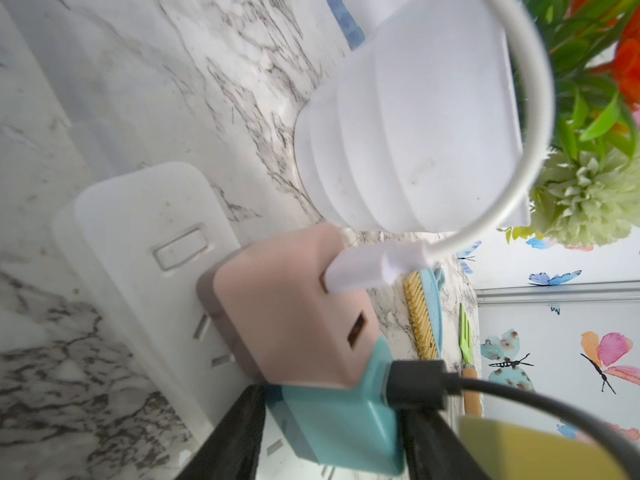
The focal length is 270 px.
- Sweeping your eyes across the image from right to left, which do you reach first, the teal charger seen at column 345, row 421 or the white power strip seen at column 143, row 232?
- the teal charger
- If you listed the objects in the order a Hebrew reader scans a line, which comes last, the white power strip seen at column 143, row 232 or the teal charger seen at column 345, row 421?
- the white power strip
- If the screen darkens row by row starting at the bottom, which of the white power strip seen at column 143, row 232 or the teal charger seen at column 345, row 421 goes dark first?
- the teal charger
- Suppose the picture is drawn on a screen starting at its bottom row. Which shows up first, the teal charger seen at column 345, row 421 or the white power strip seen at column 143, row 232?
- the teal charger
